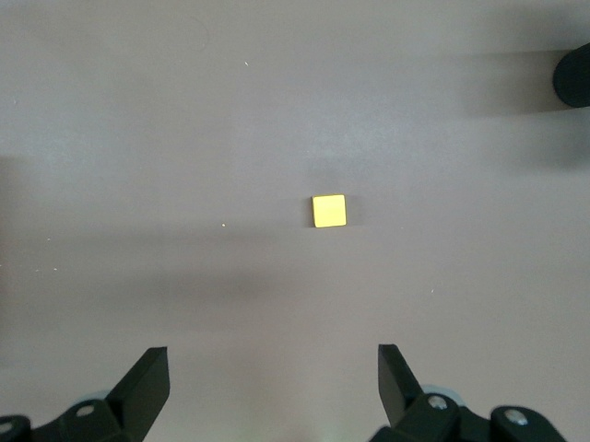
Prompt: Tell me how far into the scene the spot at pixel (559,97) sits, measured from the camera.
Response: 0.596 metres

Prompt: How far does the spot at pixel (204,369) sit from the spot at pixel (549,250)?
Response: 0.666 metres

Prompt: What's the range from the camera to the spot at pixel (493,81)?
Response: 0.593 metres

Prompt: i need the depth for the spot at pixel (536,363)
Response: 0.662 metres

